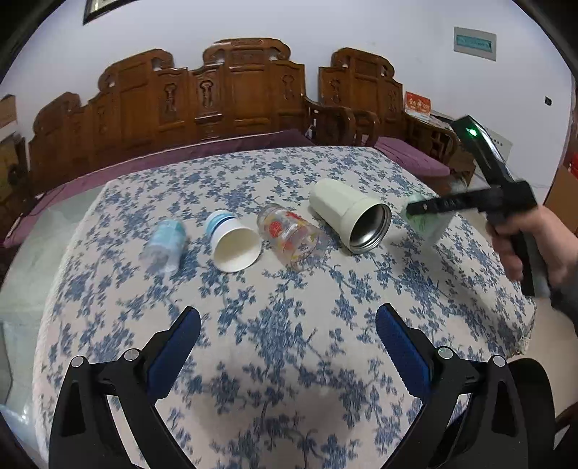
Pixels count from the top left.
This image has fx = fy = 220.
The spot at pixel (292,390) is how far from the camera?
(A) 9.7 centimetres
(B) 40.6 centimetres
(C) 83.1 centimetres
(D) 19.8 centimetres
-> D
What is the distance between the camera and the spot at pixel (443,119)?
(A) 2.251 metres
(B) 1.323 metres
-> B
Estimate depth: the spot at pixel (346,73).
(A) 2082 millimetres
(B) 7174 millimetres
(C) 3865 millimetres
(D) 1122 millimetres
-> D
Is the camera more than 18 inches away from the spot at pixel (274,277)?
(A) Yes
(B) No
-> B
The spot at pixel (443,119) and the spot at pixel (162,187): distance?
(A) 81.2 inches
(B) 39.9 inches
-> A
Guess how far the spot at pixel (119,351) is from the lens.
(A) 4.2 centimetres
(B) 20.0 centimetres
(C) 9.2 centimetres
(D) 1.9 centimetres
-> B
